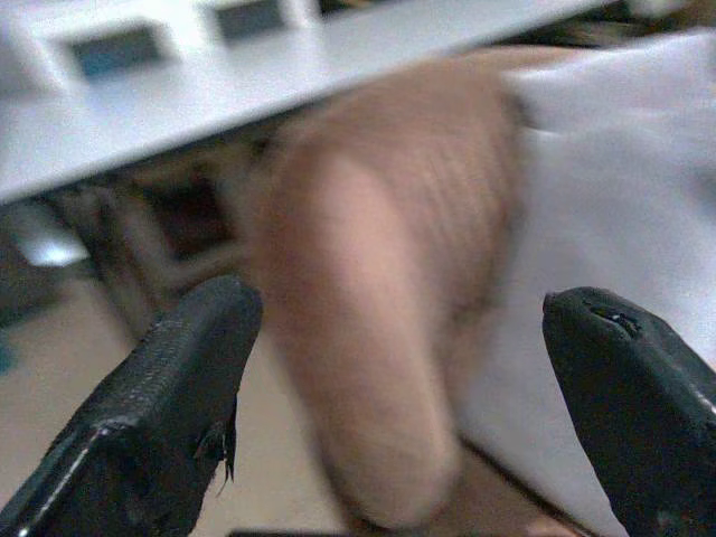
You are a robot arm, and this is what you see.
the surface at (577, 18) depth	0.904 m.
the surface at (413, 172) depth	0.604 m.
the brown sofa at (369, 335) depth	0.430 m.
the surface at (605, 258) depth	0.424 m.
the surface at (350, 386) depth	0.411 m.
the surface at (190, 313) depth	0.076 m.
